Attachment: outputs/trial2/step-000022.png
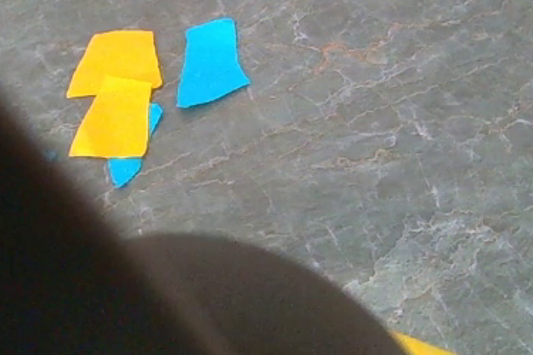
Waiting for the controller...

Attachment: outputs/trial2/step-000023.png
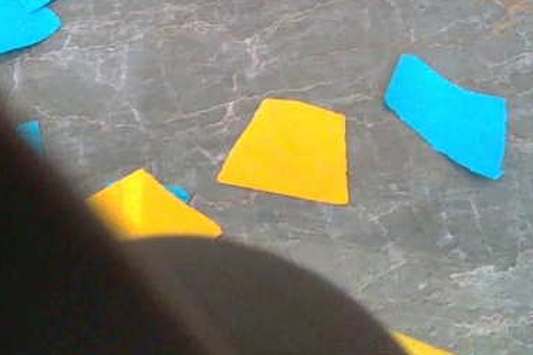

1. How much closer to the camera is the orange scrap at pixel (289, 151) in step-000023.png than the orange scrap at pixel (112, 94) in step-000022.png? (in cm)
8.0 cm
